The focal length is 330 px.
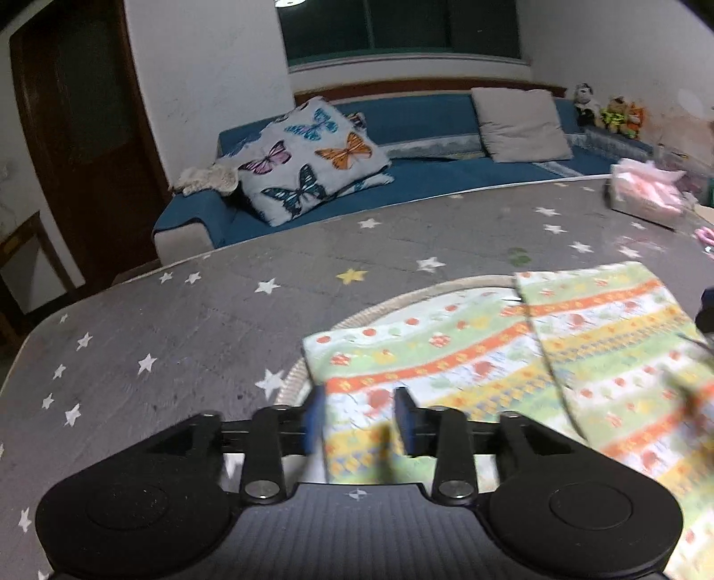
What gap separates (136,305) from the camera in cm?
33.1

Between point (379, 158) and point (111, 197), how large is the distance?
5.245 feet

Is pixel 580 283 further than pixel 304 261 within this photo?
No

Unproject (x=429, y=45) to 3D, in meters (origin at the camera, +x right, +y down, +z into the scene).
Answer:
(0.530, -2.062, 1.899)

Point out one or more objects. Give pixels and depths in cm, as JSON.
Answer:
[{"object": "patterned garment", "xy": [491, 357], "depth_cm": 21.7}, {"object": "grey star-print table", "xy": [223, 312], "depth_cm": 29.4}, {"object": "butterfly cushion", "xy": [313, 156], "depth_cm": 122.8}, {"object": "blue sofa", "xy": [446, 174], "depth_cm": 140.9}]

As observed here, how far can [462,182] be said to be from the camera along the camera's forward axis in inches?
52.07

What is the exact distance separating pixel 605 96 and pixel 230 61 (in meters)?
2.344

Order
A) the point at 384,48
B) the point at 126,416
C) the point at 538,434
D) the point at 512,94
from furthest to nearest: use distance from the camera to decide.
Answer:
the point at 384,48 > the point at 512,94 > the point at 126,416 > the point at 538,434

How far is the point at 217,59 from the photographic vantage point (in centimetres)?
119.2

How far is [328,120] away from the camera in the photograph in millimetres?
1279

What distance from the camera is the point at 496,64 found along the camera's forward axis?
1.912 m

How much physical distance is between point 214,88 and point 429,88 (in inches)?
50.38

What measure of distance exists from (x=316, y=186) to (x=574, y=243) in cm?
108.6

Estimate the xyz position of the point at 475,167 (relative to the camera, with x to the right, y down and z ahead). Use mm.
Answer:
(568, -721, 1466)

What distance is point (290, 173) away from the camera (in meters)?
1.205

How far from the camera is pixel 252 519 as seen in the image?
52 mm

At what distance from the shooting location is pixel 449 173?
1.416m

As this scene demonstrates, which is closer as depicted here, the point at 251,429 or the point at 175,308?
the point at 251,429
